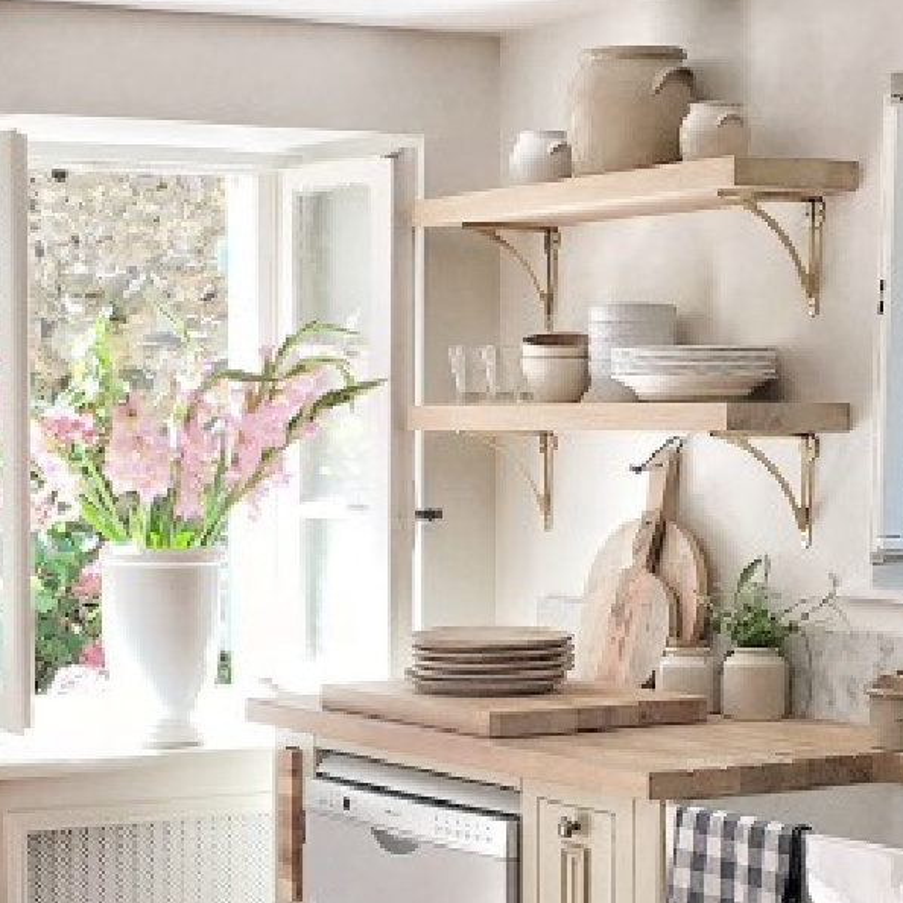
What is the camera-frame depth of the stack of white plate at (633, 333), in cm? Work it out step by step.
Opposite edges: (587, 333), (679, 333)
Real span across the line of sight: about 17.8 cm
Span in pixels = 679 - 587 = 92 px
Focal length: about 2560 px
Depth = focal length * real span / span in pixels = 2560 * 17.8 / 92 = 495.3 cm
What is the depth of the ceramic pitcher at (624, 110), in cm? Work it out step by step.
Opposite edges: (632, 46), (632, 171)
Real span across the line of sight: about 23.3 cm
Span in pixels = 171 - 46 = 125 px
Depth = focal length * real span / span in pixels = 2560 * 23.3 / 125 = 477.2 cm
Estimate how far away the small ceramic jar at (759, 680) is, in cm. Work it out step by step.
Opposite edges: (754, 647), (754, 721)
Real span across the line of sight: about 13.4 cm
Span in pixels = 721 - 647 = 74 px
Depth = focal length * real span / span in pixels = 2560 * 13.4 / 74 = 463.6 cm
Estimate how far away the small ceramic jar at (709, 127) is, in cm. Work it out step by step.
Opposite edges: (679, 131), (747, 131)
Real span across the line of sight: about 12.0 cm
Span in pixels = 747 - 679 = 68 px
Depth = focal length * real span / span in pixels = 2560 * 12.0 / 68 = 451.8 cm
